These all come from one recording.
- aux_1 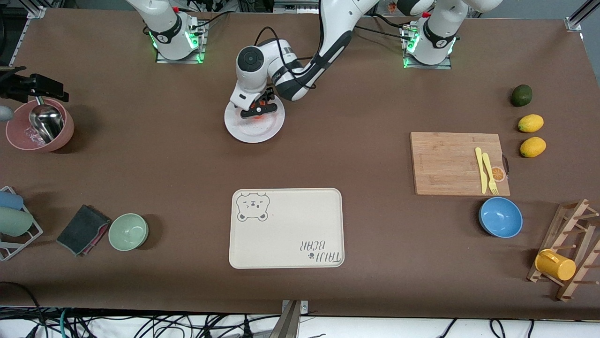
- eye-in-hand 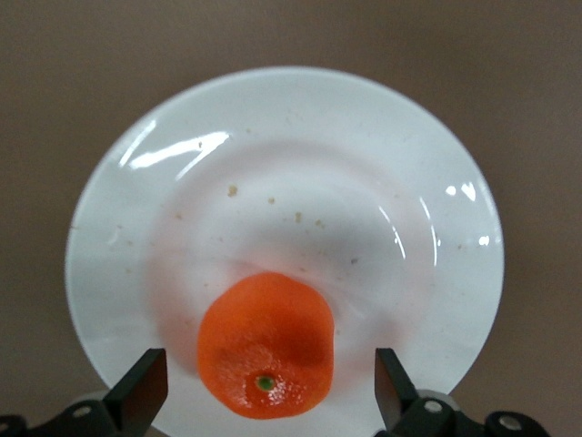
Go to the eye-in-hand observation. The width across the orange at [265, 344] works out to 0.064 m.
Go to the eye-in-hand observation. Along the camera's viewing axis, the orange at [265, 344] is 0.154 m out.
